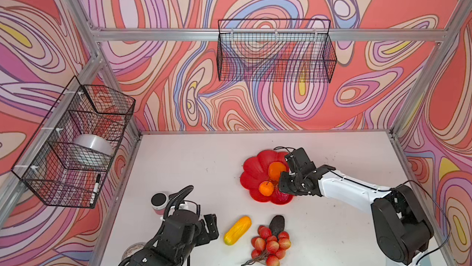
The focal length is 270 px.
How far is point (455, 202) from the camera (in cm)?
91.0
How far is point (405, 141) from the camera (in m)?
1.223
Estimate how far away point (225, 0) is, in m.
0.870
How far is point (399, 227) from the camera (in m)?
0.513
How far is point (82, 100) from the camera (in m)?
0.830
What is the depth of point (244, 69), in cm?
104.9
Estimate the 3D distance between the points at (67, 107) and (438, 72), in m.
1.244
